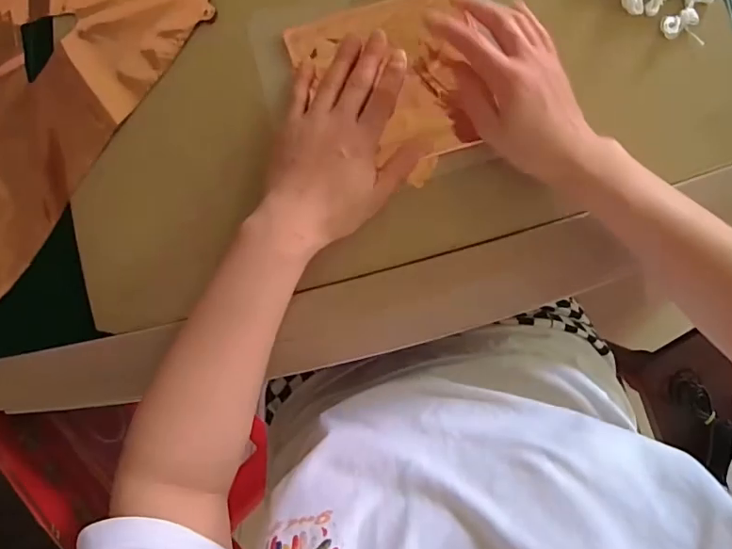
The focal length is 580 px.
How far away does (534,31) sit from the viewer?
0.368 meters

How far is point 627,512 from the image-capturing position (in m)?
0.253

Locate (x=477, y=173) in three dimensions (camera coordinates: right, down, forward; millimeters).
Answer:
(83, -74, 419)

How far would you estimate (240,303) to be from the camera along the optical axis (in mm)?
358

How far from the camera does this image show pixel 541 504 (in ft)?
0.908

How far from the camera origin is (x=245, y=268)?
37.1 cm

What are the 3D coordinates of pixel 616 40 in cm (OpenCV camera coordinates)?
(20.7, -19.0, 41.9)

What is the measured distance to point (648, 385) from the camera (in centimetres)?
78.1

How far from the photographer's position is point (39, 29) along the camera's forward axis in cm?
43.0

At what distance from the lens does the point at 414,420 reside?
1.296ft

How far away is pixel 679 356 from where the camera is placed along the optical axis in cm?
78.5

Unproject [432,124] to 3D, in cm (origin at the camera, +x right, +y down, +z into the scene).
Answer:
(5.0, -11.4, 42.9)
